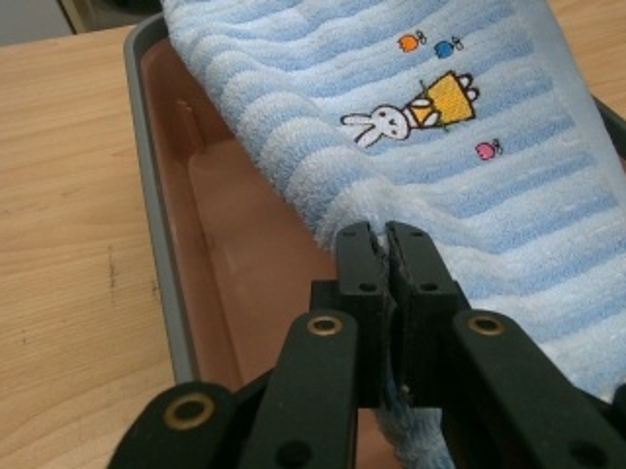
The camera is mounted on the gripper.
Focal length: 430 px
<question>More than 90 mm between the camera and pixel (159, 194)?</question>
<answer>yes</answer>
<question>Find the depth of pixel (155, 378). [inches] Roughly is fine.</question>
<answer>8 in from the camera.</answer>
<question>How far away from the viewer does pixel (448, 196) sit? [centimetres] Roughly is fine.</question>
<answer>Roughly 17 cm.</answer>
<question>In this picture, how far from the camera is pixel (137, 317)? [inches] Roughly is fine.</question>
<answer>That's 9 in.</answer>
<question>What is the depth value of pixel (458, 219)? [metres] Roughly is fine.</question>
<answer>That's 0.16 m.</answer>
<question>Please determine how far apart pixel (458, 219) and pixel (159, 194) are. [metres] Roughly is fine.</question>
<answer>Roughly 0.11 m.</answer>
